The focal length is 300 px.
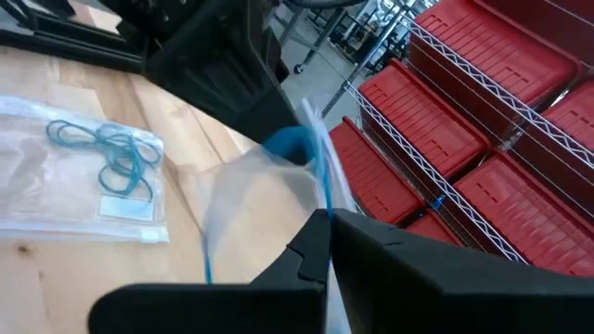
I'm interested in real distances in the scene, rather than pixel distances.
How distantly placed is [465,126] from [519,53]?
28.9 cm

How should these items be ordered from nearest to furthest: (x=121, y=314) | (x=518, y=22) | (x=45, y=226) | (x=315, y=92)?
1. (x=121, y=314)
2. (x=45, y=226)
3. (x=518, y=22)
4. (x=315, y=92)

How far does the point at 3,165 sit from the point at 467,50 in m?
1.25

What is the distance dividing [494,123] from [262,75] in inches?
48.29

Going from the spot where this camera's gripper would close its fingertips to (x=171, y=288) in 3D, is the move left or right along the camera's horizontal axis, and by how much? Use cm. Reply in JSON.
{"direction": "left", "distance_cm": 2.5}

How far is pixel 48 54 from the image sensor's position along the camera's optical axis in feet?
1.21

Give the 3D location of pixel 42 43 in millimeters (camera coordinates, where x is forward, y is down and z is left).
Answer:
(362, -153, 312)

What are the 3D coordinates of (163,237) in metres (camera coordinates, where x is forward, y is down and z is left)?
(0.283, 0.065, 0.127)

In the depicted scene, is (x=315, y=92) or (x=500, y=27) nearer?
(x=500, y=27)

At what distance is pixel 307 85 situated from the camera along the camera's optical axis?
3449 millimetres

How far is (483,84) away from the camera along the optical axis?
0.99 meters

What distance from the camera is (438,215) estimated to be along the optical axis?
1.21 metres

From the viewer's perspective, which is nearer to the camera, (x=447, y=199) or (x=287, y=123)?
(x=287, y=123)

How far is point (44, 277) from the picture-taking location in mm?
208

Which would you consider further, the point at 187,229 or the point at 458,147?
the point at 458,147

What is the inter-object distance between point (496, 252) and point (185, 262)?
1088mm

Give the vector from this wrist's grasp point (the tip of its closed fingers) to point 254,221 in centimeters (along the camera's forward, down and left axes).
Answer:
(26.3, 4.6, 6.5)

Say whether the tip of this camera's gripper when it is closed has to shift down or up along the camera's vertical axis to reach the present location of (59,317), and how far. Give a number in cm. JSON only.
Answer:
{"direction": "down", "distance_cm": 8.1}

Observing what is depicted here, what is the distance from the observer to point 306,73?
3.78 m

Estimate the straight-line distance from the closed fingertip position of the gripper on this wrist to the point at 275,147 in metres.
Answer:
0.05

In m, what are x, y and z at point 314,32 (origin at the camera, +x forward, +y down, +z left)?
(4.210, -1.927, -0.221)

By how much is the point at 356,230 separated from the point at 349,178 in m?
1.32

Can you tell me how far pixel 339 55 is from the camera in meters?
5.26

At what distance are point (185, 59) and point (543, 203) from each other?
1.20 meters

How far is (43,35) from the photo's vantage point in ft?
1.21

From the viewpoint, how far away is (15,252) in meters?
0.21

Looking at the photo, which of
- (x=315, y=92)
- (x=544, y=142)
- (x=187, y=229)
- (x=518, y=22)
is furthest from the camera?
(x=315, y=92)
